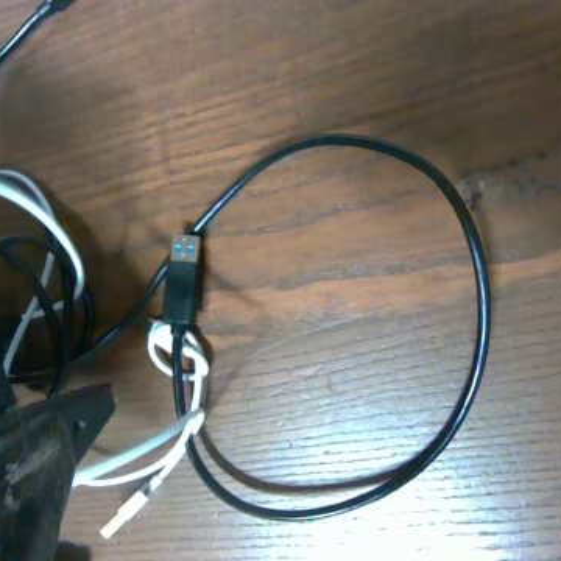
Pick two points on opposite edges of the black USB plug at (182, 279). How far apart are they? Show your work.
Physical size ≈ 4.0 cm
Edges: (182, 236), (182, 324)
Size in pixels = 324 - 236 = 88 px
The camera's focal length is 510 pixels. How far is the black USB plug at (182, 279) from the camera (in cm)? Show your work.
Distance from the camera = focal length · physical size / size in pixels = 510 · 4.0 / 88 = 23.2 cm
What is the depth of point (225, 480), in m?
0.232
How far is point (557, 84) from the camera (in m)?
0.192
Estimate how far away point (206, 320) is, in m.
0.233
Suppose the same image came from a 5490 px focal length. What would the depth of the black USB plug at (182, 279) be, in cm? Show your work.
Distance from the camera = focal length · physical size / size in pixels = 5490 · 4.0 / 88 = 249.5 cm
